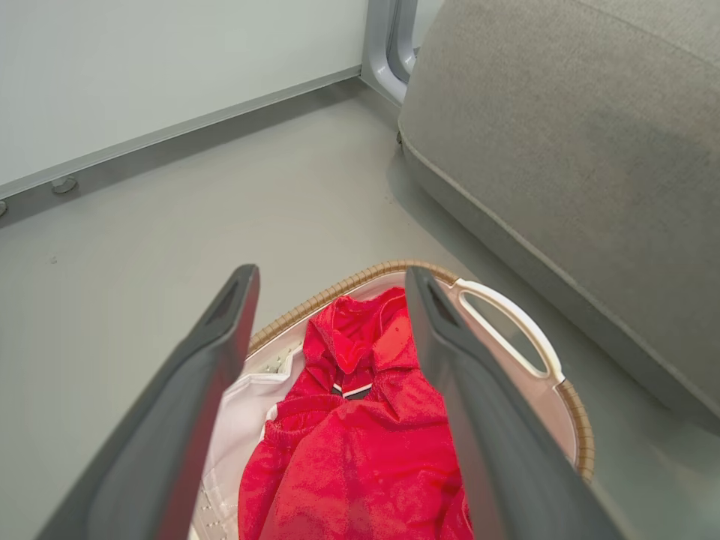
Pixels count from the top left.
(1) How far does the camera sit from pixel [371, 382]? (Unit: inches) Tell me briefly.
Solution: The estimated depth of pixel [371, 382] from the camera is 12.4 inches.
(2) Which is at a greater distance from the camera, the clothing at [359, 443] or pixel [374, 349]? Tell me briefly.
Solution: As for the clothing at [359, 443] and pixel [374, 349], the farther away is pixel [374, 349].
(3) If I'm looking through this camera, how far away is pixel [360, 37]? (Unit: inches) Tell me briefly.
Solution: The camera sees pixel [360, 37] at a depth of 27.0 inches.
(4) How far off is pixel [598, 377] from pixel [360, 37]? (Unit: inches) Tell me briefly.
Solution: Pixel [360, 37] and pixel [598, 377] sit about 26.1 inches from each other.
(5) Could you check if pixel [598, 377] is closer to the camera than 10 inches? Write 1 for yes and 0 for no.
Solution: 0
(6) Estimate depth: pixel [604, 453]. (Unit: inches) Tell me briefly.
Solution: From the viewpoint of this photo, pixel [604, 453] is 16.0 inches away.
